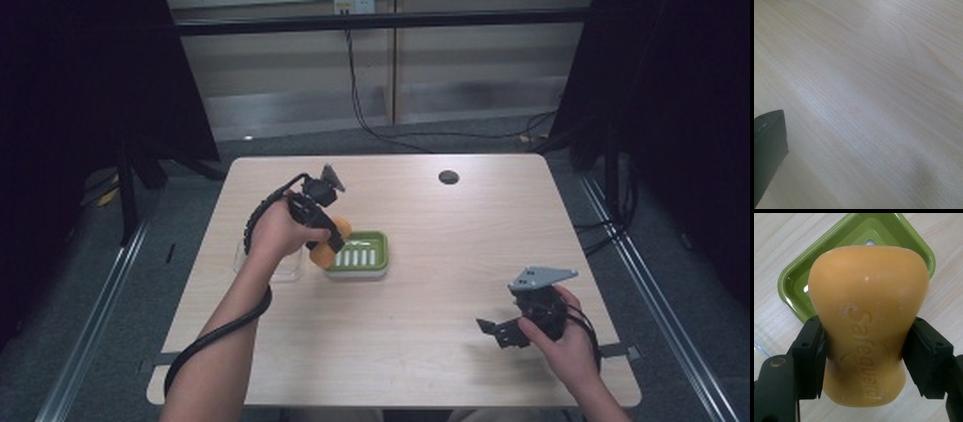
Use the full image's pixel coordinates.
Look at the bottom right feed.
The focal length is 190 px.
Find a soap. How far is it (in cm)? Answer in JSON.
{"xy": [868, 323], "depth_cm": 7.5}
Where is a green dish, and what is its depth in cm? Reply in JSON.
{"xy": [793, 286], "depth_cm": 17.7}
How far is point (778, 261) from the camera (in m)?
0.191
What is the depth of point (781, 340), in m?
0.194
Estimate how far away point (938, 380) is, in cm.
7.4
